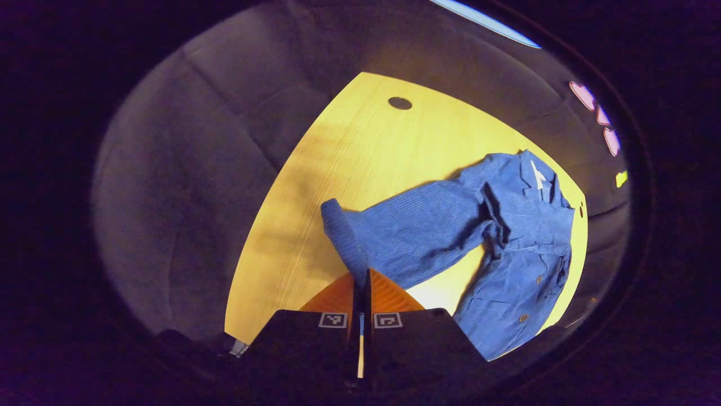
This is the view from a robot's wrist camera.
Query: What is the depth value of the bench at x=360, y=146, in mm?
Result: About 272 mm from the camera.
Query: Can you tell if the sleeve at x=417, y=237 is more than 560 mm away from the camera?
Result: no
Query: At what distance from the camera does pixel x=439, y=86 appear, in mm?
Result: Pixel x=439, y=86 sits about 308 mm away.
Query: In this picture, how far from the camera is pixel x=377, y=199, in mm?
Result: 243 mm from the camera.
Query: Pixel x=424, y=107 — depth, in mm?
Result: 305 mm, roughly.
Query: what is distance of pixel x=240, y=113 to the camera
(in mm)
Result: Roughly 337 mm from the viewpoint.
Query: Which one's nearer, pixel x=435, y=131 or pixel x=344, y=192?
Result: It's pixel x=344, y=192.
